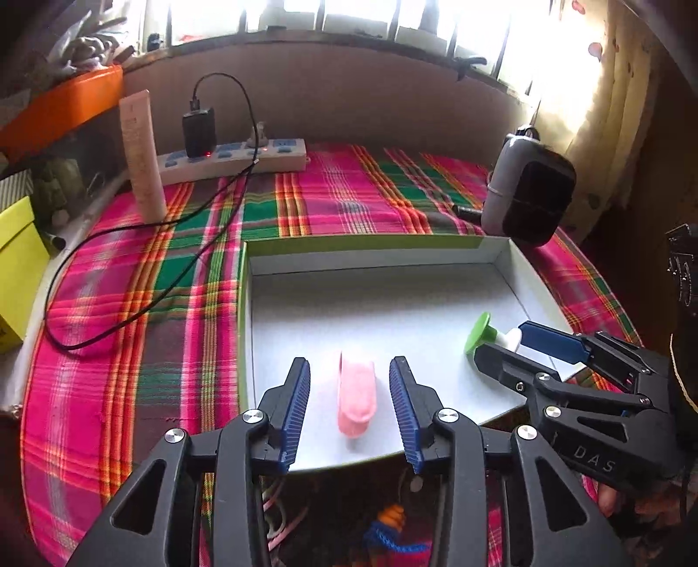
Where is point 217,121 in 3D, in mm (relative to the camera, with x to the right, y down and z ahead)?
(-237, -315, 367)

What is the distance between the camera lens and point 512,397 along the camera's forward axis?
16.0 cm

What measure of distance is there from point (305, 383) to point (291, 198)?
0.746 ft

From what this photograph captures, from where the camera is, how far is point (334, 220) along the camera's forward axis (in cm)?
26.1

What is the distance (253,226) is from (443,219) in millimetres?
208

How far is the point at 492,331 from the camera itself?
15.7 cm

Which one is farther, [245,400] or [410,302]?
[410,302]

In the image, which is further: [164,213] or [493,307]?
[164,213]

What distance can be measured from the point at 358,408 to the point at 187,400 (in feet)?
0.340

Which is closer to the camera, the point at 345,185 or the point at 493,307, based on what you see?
the point at 493,307

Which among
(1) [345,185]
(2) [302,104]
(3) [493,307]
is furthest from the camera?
(2) [302,104]

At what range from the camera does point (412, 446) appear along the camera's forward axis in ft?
0.241

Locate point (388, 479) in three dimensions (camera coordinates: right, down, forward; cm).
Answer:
(1.9, 9.0, 10.9)

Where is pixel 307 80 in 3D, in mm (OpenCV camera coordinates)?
(-73, -382, 360)

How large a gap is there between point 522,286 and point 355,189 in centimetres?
22.3

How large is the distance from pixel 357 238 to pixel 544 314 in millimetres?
177

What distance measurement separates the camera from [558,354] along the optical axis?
0.140 m

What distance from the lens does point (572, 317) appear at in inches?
8.81

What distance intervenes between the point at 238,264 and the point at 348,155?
0.289 meters

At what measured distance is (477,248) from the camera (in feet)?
0.754

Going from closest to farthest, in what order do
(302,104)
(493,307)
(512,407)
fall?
(512,407) → (493,307) → (302,104)

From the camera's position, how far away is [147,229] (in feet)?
0.735

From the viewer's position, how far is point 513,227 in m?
0.264
